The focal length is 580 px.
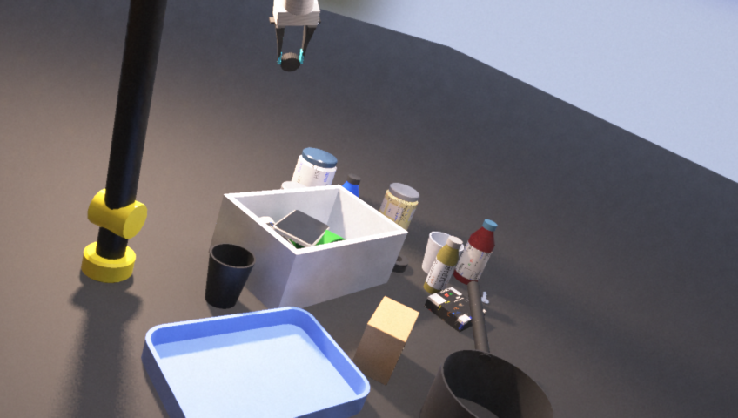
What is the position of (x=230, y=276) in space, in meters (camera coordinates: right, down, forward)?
(-0.213, 0.103, 0.890)

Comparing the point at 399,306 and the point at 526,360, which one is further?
the point at 526,360

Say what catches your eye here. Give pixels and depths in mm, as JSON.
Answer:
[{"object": "phone", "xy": [301, 228], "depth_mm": 1035}, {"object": "tray", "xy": [252, 367], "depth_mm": 821}, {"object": "box", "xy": [385, 340], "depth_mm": 867}, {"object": "bottle", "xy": [476, 253], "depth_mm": 1272}]

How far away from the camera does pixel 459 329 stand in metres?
1.10

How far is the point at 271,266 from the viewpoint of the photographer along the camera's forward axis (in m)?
0.95

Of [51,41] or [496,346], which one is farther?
[51,41]

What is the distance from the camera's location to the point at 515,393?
88.5 centimetres

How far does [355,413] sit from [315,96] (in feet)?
5.89

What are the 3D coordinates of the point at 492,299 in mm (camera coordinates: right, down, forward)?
(271, 198, 1279)

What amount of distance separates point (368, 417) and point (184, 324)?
28.9 cm

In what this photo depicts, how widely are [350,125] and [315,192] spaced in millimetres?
1046

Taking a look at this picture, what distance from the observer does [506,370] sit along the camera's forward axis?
88.9 cm

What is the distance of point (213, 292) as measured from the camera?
0.91 m

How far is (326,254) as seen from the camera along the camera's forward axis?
3.194 feet

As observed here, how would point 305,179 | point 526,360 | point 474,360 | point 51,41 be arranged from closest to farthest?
point 474,360, point 526,360, point 305,179, point 51,41

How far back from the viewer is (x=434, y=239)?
130.8cm

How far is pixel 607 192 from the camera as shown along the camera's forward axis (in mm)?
2648

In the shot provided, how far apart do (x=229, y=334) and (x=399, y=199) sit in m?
0.59
